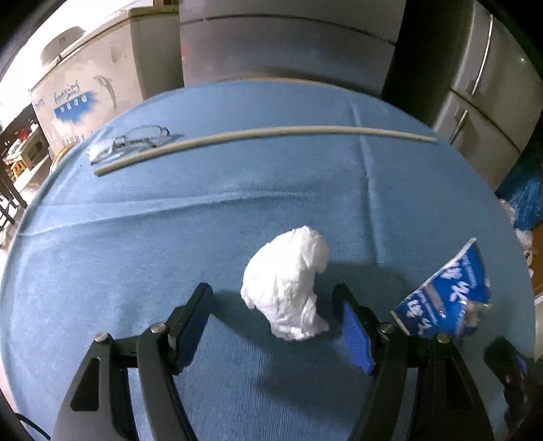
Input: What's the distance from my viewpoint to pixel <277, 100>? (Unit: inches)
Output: 12.2 in
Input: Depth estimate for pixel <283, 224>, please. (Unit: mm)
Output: 164 mm
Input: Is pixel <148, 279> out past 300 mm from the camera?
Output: no
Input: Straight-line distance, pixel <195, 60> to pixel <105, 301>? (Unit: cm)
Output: 63.5 cm
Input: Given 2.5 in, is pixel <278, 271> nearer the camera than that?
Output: no
